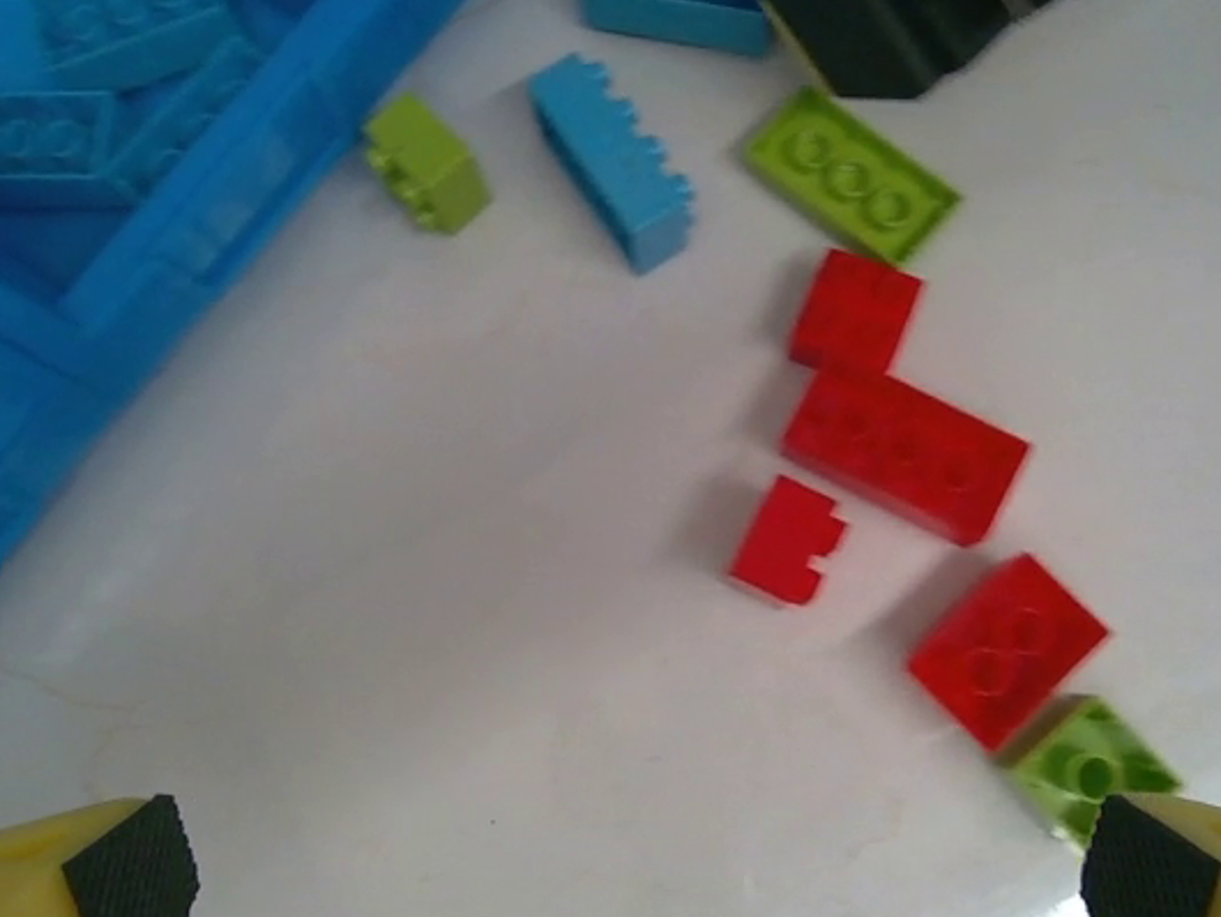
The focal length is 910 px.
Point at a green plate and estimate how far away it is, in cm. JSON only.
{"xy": [853, 173], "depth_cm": 28.9}
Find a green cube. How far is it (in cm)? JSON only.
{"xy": [429, 162], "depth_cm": 27.8}
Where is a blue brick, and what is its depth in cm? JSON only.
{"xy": [613, 162], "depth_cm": 27.2}
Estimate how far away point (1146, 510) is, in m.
0.27
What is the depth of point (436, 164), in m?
0.28
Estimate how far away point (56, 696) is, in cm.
28.9
